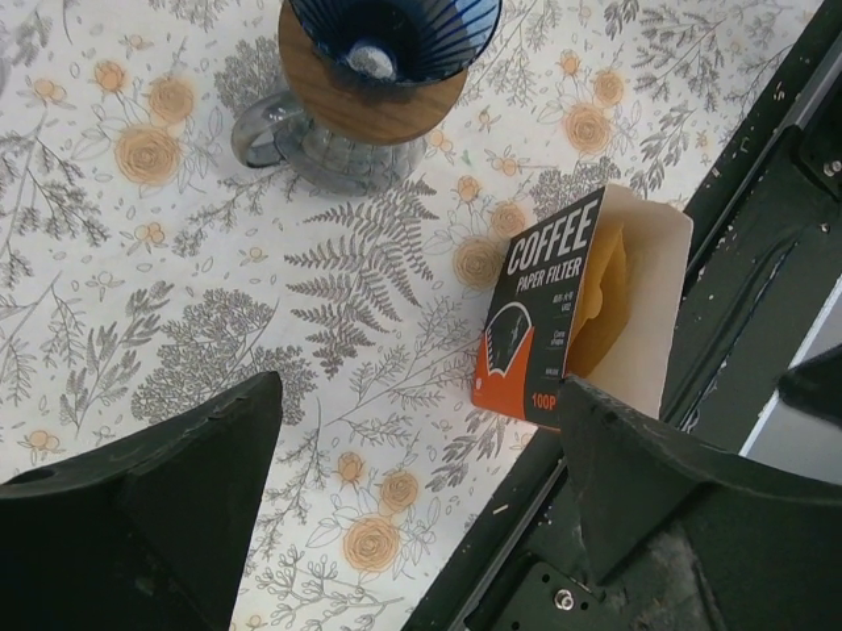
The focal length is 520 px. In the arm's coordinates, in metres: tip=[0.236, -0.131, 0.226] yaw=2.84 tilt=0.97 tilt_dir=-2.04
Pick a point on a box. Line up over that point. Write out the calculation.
Box: pixel (521, 360)
Going straight down, the gripper lands at: (347, 371)
Error right in the image ≈ 0.094 m
Error up in the image ≈ 0.008 m
Image right, in the arm's axes = (cos(yaw), sin(yaw)) = (cos(2.84), sin(2.84)) = (-0.955, 0.297)
Image up, in the arm's axes = (-sin(yaw), cos(yaw)) = (-0.297, -0.955)
Move = error right × image right + error up × image up = 0.094 × (-0.955, 0.297) + 0.008 × (-0.297, -0.955) = (-0.092, 0.020) m
Target = tip + move = (0.236, -0.131) + (-0.092, 0.020) = (0.144, -0.111) m
Length of the move = √((-0.092)² + 0.020²) = 0.094 m
Lined up already (within 0.02 m)? 0.094 ≥ 0.02, so no
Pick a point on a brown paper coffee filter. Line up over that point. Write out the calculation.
Brown paper coffee filter: pixel (597, 334)
Going straight down, the gripper lands at: (347, 371)
Error right in the image ≈ 0.133 m
Error up in the image ≈ 0.024 m
Image right, in the arm's axes = (cos(yaw), sin(yaw)) = (cos(2.84), sin(2.84)) = (-0.955, 0.297)
Image up, in the arm's axes = (-sin(yaw), cos(yaw)) = (-0.297, -0.955)
Move = error right × image right + error up × image up = 0.133 × (-0.955, 0.297) + 0.024 × (-0.297, -0.955) = (-0.134, 0.017) m
Target = tip + move = (0.236, -0.131) + (-0.134, 0.017) = (0.102, -0.114) m
Length of the move = √((-0.134)² + 0.017²) = 0.135 m
Lined up already (within 0.02 m)? 0.135 ≥ 0.02, so no
